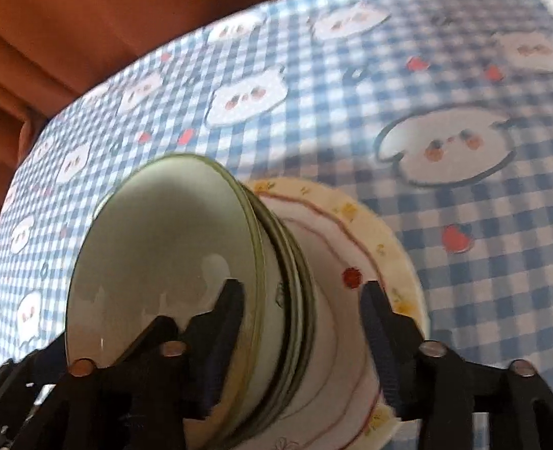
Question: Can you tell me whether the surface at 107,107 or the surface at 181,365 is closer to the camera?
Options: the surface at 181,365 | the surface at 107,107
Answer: the surface at 181,365

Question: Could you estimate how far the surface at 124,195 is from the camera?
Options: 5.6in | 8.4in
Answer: 5.6in

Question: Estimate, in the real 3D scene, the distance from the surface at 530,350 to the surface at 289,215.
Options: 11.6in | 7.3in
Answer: 7.3in

